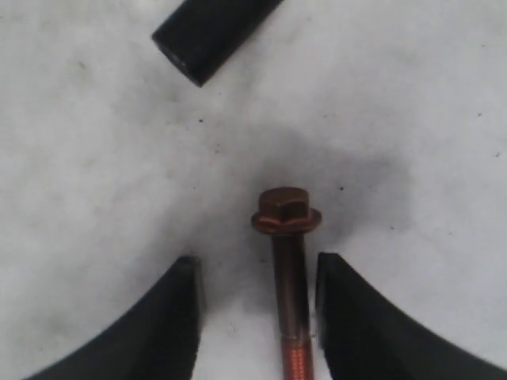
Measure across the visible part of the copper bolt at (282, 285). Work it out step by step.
Physical span ≈ 5.1 cm
Edge pixels: (280, 342), (287, 187)
Apparent span = sqrt((287 - 280)^2 + (342 - 187)^2) = 155 px
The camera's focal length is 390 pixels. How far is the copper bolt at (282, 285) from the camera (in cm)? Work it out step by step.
Distance from the camera = focal length * physical span / apparent span = 390 * 5.1 / 155 = 12.8 cm
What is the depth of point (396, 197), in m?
0.134
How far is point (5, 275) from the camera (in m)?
0.112
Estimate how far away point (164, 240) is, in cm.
11.9
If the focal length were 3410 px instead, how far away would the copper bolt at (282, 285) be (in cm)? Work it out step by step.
Distance from the camera = focal length * physical span / apparent span = 3410 * 5.1 / 155 = 112.2 cm
